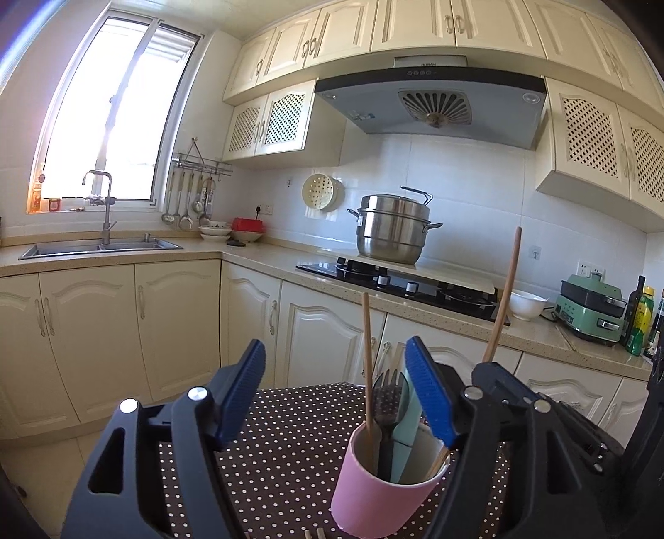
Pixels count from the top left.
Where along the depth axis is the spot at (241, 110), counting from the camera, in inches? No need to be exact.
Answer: 54
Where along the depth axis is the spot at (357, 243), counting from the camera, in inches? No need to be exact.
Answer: 38
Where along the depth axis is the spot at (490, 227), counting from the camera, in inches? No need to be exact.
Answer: 38
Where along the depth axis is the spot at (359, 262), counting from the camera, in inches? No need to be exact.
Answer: 38
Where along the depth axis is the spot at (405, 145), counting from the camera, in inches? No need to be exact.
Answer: 45
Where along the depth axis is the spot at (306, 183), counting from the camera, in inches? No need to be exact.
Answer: 57
